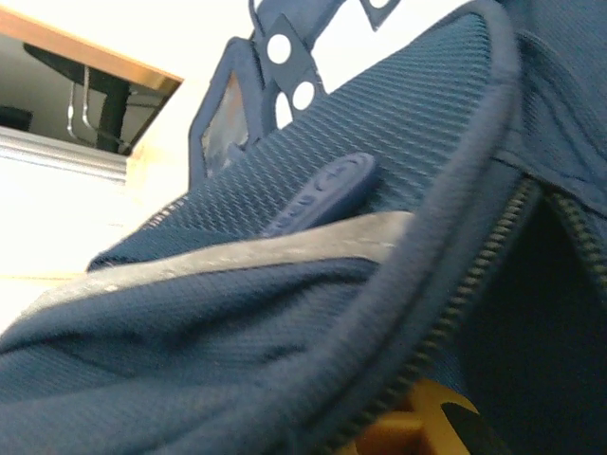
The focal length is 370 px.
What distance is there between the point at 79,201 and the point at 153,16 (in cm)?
38.7

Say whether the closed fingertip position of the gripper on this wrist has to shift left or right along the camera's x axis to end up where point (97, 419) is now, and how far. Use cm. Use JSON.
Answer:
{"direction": "left", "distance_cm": 3.0}

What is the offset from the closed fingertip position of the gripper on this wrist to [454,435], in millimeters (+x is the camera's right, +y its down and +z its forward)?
(22, -2, -38)

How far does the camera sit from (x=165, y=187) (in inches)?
23.04

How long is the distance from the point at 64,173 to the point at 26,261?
182 mm

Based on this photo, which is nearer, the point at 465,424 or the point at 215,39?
the point at 465,424

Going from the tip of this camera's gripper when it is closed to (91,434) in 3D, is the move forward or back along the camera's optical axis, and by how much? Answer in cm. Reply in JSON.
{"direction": "back", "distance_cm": 4.3}

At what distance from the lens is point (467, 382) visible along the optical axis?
10.6 centimetres

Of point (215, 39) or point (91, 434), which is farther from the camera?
point (215, 39)

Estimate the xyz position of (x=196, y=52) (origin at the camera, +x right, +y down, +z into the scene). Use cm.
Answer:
(-17.9, -29.6, 63.7)

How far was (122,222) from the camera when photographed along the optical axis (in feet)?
2.547

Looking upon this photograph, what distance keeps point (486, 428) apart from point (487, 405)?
5.4 centimetres

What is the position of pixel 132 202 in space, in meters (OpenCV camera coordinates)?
(-0.322, -0.044, 0.709)

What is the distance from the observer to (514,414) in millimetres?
99

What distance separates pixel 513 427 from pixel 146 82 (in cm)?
75.2

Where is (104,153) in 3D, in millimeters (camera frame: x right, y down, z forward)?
(-414, -152, 782)

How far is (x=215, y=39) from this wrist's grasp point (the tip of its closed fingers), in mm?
634

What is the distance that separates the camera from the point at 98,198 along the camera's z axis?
75.8cm

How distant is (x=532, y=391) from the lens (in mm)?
96

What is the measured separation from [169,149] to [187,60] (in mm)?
177

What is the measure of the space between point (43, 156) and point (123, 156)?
0.486ft

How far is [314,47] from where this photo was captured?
0.639 feet

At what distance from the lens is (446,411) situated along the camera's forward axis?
6.1 centimetres

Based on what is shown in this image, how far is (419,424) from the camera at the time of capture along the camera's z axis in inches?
2.32
